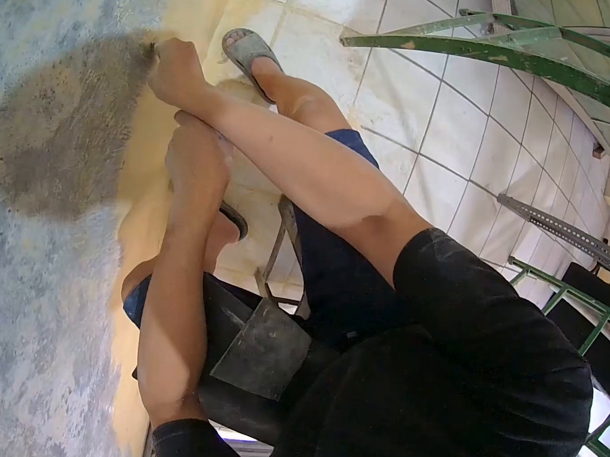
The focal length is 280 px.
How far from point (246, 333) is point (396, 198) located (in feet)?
0.725

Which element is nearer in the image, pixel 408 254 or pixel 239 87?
pixel 408 254

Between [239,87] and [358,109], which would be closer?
[239,87]

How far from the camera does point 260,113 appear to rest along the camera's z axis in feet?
0.872

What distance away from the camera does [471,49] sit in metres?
0.348

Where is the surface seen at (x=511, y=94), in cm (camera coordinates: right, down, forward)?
(98.2, -59.6, 89.1)

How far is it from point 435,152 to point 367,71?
39.5 centimetres

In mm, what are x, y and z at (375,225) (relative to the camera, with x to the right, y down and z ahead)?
(69, -3, 265)

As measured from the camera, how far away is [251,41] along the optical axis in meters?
0.621

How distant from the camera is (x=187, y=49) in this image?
26.9 centimetres

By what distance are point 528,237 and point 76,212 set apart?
185.4 centimetres

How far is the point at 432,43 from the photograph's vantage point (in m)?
0.426

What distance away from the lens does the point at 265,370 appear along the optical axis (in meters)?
0.324

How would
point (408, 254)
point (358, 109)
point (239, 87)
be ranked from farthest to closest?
point (358, 109), point (239, 87), point (408, 254)

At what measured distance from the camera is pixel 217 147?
0.290 m

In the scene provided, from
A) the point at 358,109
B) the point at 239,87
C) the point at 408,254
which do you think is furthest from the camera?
the point at 358,109

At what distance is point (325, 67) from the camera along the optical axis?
754 mm

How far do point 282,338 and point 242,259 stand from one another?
0.610m

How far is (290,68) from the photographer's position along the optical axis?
2.425 feet

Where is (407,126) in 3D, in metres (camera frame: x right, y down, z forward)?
(0.369, -0.353, 0.877)

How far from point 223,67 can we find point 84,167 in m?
0.612

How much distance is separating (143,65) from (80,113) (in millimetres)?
162
